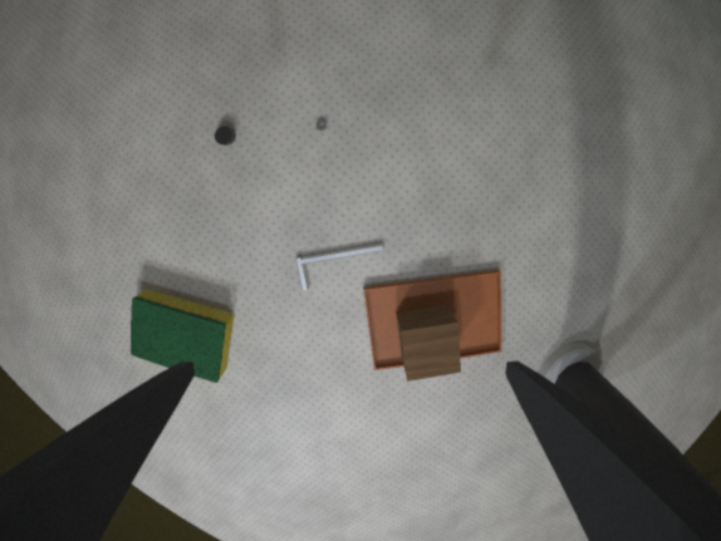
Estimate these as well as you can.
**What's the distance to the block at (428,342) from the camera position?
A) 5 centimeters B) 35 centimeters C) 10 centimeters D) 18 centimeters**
B) 35 centimeters

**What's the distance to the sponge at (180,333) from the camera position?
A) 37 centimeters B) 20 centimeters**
A) 37 centimeters

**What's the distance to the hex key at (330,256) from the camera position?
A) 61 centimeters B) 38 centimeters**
B) 38 centimeters

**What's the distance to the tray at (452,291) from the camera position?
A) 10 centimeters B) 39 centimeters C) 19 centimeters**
B) 39 centimeters

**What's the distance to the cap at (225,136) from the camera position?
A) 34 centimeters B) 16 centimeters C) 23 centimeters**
A) 34 centimeters

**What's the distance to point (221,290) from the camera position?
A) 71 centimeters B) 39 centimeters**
B) 39 centimeters

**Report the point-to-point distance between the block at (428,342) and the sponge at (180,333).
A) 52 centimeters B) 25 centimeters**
B) 25 centimeters

